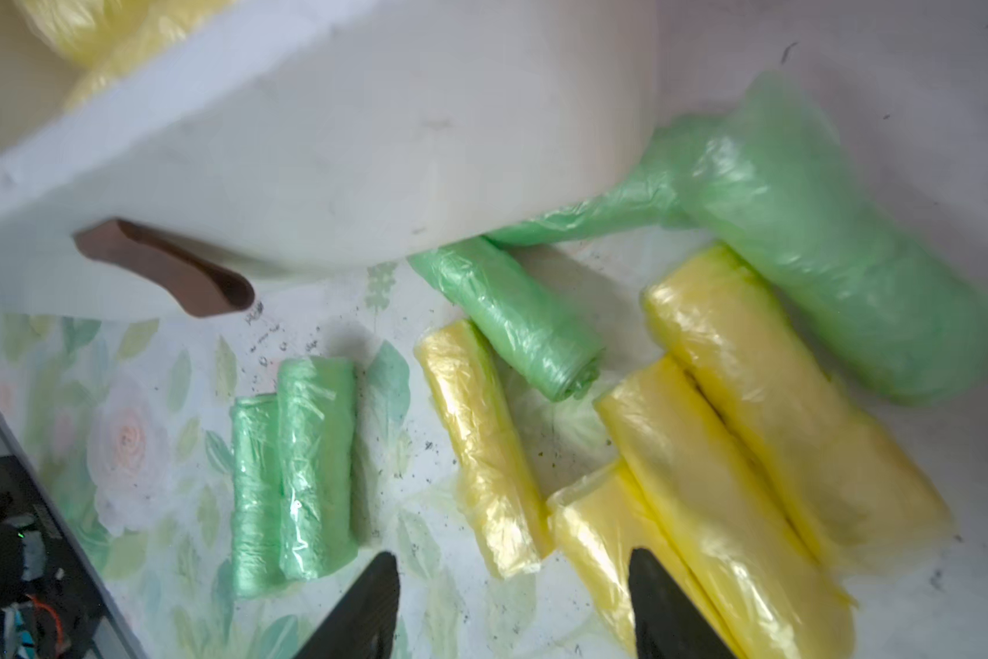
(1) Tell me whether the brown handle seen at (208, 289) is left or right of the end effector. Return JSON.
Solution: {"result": "left"}
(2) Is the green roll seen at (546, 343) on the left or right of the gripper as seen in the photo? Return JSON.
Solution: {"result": "right"}
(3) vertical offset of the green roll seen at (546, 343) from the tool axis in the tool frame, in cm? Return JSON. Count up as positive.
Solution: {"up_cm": 1.6}
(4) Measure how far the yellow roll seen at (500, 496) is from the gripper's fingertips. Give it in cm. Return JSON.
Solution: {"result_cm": 6.8}
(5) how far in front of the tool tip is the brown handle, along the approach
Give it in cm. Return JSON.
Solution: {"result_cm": 4.5}
